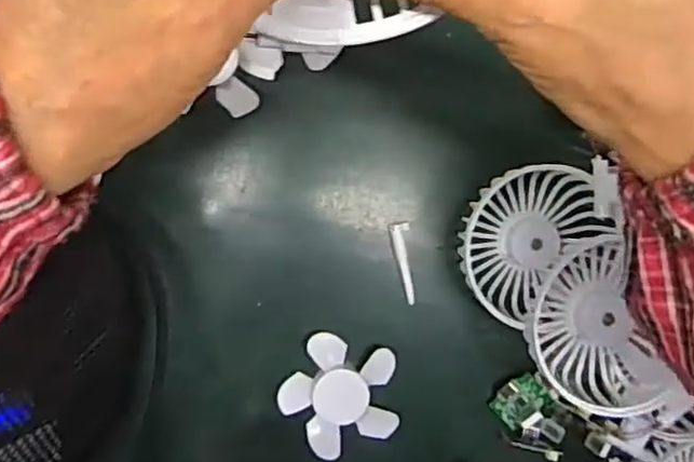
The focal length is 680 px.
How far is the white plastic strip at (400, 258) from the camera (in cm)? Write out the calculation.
Opposite edges: (399, 222), (408, 305)
Real size ≈ 4.7 cm
Apparent size = √((408 - 399)² + (305 - 222)²) = 83 px
Distance from the camera = focal length × real size / apparent size = 680 × 4.7 / 83 = 38.5 cm
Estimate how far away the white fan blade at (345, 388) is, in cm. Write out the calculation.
Opposite edges: (329, 332), (329, 461)
Real size ≈ 7.4 cm
Apparent size = 461 - 332 = 129 px
Distance from the camera = focal length × real size / apparent size = 680 × 7.4 / 129 = 39.0 cm
